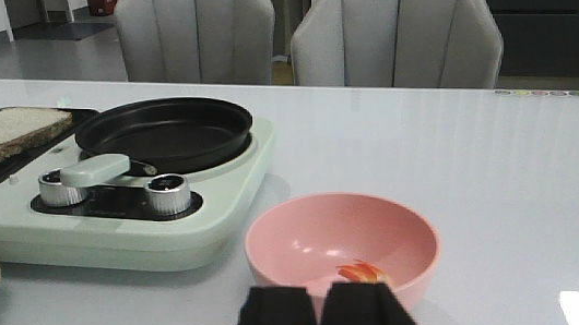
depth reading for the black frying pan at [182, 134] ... 56 cm.
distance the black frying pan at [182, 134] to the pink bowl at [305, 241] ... 21 cm.
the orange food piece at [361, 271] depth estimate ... 40 cm.
